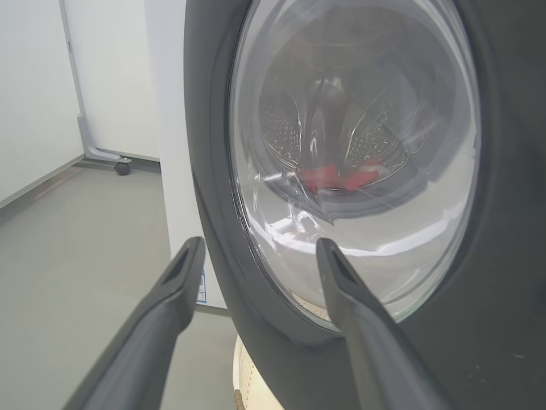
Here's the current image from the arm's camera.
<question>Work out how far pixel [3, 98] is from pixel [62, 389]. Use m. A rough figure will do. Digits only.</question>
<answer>0.67</answer>
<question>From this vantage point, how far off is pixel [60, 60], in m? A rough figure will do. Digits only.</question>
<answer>0.72</answer>
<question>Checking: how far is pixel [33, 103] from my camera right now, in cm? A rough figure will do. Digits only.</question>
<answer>69</answer>
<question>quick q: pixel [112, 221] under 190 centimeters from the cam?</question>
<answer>yes</answer>
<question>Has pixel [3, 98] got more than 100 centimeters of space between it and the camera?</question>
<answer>no</answer>
